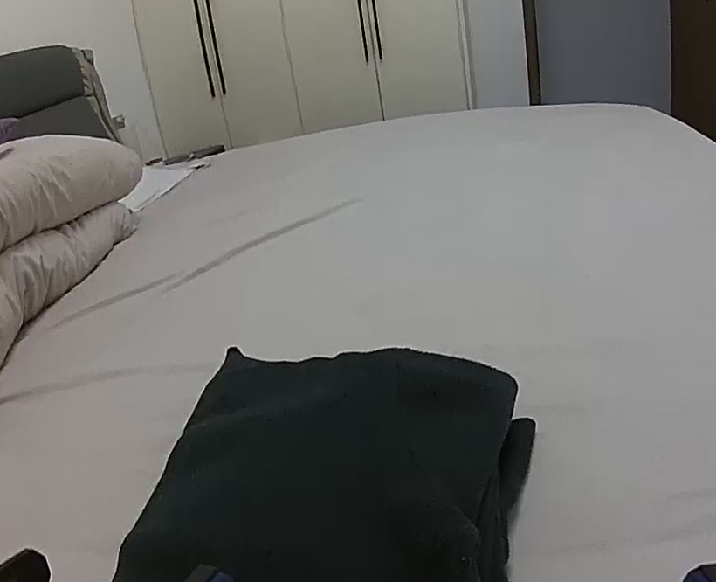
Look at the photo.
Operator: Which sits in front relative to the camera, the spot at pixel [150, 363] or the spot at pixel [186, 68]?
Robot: The spot at pixel [150, 363].
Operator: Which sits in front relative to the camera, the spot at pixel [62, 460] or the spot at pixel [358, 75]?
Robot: The spot at pixel [62, 460].
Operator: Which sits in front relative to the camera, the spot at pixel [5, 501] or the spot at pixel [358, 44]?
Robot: The spot at pixel [5, 501].
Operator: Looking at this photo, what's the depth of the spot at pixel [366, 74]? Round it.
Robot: Roughly 7 feet.
